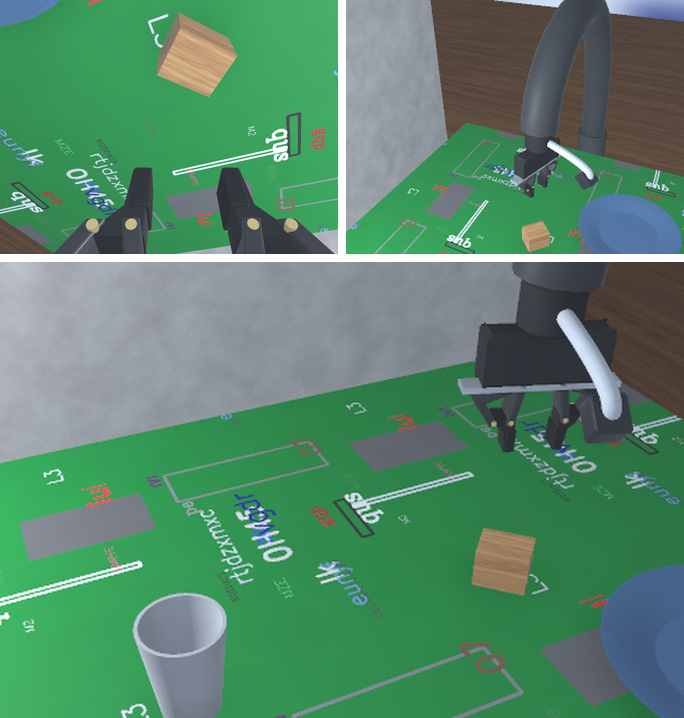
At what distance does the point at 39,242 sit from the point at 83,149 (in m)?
0.286

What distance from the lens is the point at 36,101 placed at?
10.17 inches

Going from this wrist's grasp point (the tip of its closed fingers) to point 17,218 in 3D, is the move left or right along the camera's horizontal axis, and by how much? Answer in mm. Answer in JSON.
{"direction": "left", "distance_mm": 262}

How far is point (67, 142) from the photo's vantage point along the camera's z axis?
11.69 inches

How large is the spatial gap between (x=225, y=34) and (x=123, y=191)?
0.260 meters

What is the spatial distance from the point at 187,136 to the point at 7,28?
20.5cm

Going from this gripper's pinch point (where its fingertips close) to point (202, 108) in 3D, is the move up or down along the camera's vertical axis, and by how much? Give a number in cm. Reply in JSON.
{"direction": "up", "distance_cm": 4.8}

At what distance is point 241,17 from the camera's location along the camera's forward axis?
20.5 centimetres

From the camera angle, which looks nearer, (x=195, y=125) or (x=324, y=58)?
(x=324, y=58)

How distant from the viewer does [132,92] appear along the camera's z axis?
252 millimetres

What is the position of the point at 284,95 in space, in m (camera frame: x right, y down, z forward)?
(0.121, -0.032, 0.256)

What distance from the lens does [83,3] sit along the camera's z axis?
0.197 m

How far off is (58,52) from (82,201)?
9.58 inches

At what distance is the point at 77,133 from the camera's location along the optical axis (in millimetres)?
288

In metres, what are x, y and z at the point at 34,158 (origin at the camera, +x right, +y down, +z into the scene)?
(-0.173, 0.041, 0.315)

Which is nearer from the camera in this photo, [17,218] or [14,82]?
[14,82]

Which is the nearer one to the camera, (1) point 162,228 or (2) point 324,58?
(2) point 324,58

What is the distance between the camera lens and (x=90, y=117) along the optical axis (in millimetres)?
273

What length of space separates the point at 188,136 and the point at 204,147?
0.088 feet

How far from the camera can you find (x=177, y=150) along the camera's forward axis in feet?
1.011

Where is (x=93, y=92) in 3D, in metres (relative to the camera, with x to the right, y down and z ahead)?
(-0.078, -0.036, 0.252)

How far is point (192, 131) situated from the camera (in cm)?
28.7

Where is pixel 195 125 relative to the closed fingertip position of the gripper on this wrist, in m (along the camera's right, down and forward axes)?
(0.022, -0.029, 0.156)

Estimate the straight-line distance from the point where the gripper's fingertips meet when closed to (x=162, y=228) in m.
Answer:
0.346

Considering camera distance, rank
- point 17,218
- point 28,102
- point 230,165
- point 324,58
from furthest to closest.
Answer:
point 17,218, point 230,165, point 28,102, point 324,58

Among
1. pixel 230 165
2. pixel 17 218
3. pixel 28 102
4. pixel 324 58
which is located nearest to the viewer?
pixel 324 58

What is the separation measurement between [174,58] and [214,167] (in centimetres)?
18.5
